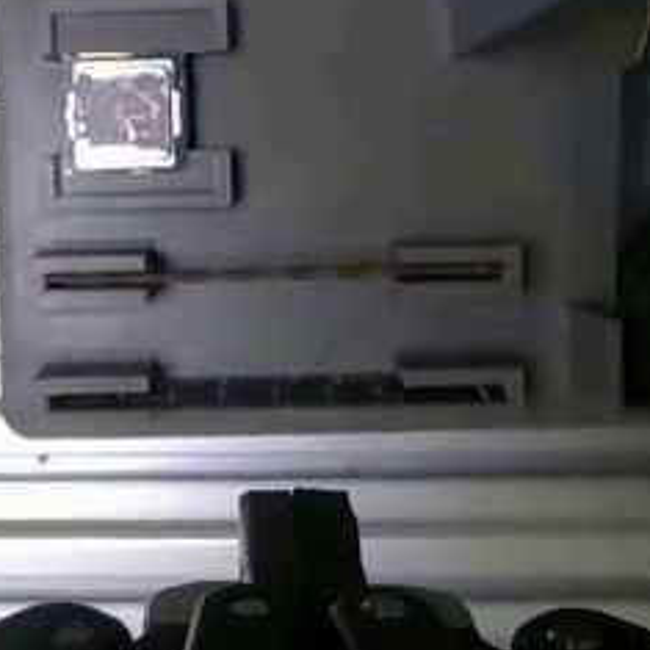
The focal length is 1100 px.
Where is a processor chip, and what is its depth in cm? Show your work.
Pixel: (123, 109)
Endpoints: (67, 114), (181, 114)
Size in pixels = 181 - 67 = 114 px
Actual size ~ 3.4 cm
Distance from the camera = focal length * actual size / size in pixels = 1100 * 3.4 / 114 = 32.8 cm
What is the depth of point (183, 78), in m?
0.332
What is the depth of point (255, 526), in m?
0.152
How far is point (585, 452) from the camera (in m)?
0.347
